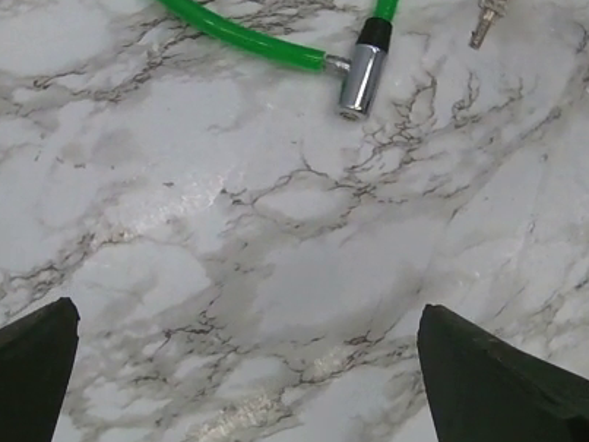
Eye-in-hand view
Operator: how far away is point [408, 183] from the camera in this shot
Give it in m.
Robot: 0.358 metres
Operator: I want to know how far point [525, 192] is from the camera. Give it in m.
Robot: 0.365 metres
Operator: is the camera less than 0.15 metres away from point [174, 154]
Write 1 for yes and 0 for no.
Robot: 0
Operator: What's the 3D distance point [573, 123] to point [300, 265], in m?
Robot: 0.194 metres
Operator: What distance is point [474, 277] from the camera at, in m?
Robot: 0.361 metres
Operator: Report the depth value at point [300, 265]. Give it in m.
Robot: 0.351 metres
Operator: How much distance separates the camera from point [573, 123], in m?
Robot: 0.369 metres
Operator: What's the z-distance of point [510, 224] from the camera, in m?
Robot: 0.364 metres
